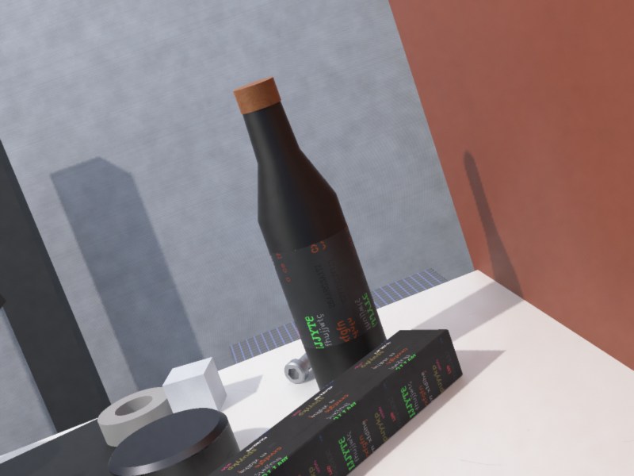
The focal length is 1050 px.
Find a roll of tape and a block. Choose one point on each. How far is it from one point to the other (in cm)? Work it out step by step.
Roll of tape: pixel (132, 414), depth ≈ 81.8 cm
Block: pixel (195, 386), depth ≈ 80.9 cm
Difference across the image ≈ 5.5 cm
Depth difference = 81.8 - 80.9 = 0.9 cm
Straight-line distance = √(difference across the image² + depth difference²) = √(5.5² + 0.9²) = 5.6 cm
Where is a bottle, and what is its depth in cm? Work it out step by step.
Pixel: (308, 242)
Opposite edges: (266, 243), (343, 215)
Apparent span = √((343 - 266)² + (243 - 215)²) = 82 px
Actual span ≈ 5.8 cm
Distance from the camera = focal length × actual span / apparent span = 1050 × 5.8 / 82 = 74.3 cm
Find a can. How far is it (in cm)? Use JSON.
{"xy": [177, 446], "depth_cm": 68.0}
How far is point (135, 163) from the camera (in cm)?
296.7
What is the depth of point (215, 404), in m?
0.811
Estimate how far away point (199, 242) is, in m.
3.040
